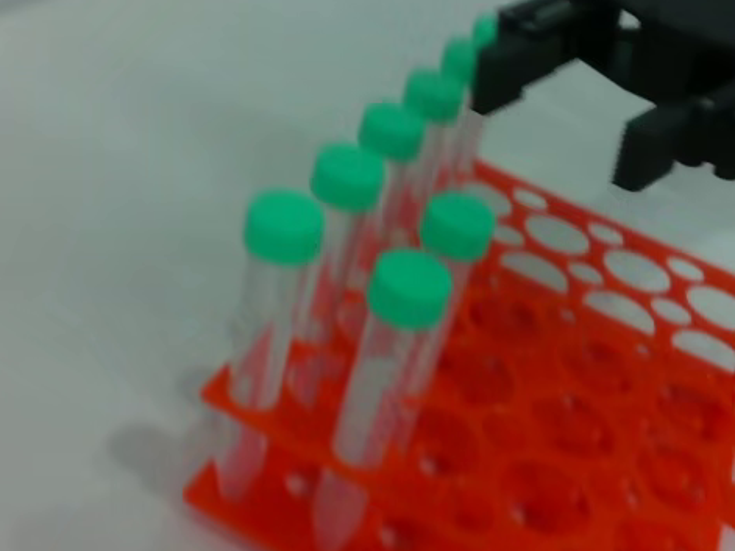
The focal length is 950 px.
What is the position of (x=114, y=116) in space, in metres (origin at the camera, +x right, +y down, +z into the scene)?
(-0.127, -0.080, 0.481)

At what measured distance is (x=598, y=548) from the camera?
0.883ft

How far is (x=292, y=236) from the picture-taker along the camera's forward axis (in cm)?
24.0

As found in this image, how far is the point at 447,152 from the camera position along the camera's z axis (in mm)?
369

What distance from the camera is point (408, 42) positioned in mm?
659

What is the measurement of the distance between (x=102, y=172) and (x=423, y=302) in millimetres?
252

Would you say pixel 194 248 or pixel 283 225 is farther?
pixel 194 248

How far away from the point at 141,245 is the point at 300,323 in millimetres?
133

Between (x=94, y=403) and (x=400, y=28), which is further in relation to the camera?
(x=400, y=28)

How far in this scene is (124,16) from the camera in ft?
1.887

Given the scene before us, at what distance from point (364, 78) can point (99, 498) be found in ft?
1.181

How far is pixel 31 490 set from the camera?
0.978ft

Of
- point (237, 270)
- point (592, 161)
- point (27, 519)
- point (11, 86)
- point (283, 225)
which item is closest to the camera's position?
point (283, 225)

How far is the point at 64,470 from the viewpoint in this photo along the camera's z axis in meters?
0.307

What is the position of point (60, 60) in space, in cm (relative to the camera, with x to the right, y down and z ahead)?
(-16.4, -11.5, 51.2)

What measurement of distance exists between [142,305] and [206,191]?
9.1 cm

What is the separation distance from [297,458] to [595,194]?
30.1 cm

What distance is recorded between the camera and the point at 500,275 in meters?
0.380

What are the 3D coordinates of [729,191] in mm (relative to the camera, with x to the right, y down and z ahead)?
(228, -53, 602)

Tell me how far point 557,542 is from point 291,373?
0.305 feet

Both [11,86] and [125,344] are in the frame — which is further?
[11,86]

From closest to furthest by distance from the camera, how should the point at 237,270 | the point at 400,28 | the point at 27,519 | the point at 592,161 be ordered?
1. the point at 27,519
2. the point at 237,270
3. the point at 592,161
4. the point at 400,28

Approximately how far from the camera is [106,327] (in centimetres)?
36.2
